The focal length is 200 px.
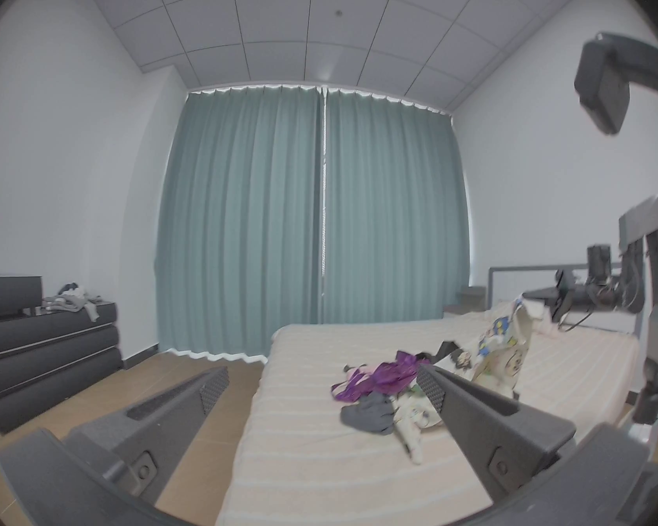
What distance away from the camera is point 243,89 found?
175.4 cm

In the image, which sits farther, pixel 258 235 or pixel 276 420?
pixel 258 235

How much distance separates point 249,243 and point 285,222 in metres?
0.374

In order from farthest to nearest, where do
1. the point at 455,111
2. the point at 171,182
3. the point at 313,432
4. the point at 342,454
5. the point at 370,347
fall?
the point at 455,111 → the point at 171,182 → the point at 370,347 → the point at 313,432 → the point at 342,454

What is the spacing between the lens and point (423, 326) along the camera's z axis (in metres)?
1.397

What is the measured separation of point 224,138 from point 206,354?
2.130 metres

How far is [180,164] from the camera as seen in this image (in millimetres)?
1622

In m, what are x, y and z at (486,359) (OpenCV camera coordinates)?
(0.322, 0.193, 0.326)

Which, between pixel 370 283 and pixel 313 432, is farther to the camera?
pixel 370 283

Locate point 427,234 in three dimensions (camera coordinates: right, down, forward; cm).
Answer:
(101.7, -29.8, 197.3)

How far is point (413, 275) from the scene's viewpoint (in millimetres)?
1924

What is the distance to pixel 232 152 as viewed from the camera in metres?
1.714

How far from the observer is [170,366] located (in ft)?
4.258

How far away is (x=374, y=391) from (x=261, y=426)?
12.45 inches

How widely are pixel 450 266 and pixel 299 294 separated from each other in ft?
5.309

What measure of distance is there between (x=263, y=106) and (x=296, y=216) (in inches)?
51.63

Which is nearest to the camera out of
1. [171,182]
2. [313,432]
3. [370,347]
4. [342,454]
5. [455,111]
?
[342,454]

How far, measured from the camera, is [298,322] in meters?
1.742

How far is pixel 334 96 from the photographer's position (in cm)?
190.5

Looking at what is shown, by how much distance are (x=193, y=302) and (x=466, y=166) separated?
328.3 centimetres

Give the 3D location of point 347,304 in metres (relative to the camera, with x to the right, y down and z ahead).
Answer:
(0.163, 0.369, 1.803)

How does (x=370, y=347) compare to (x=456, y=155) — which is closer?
(x=370, y=347)

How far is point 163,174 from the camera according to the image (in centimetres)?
155.3
